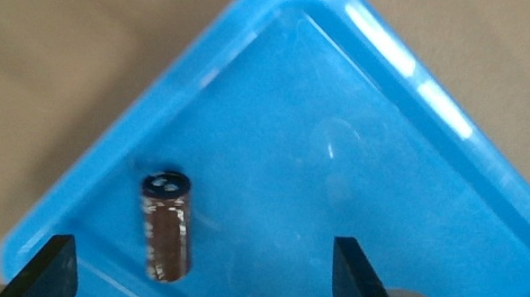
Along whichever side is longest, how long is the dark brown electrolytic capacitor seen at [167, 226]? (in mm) ~67 mm
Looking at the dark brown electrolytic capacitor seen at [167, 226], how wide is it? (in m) ~0.025 m
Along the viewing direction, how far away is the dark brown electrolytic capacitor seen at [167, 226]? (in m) ~0.247 m
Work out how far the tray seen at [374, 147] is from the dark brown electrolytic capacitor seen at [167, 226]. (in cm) ~13.0 cm
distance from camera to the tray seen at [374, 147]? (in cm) ~26.0 cm
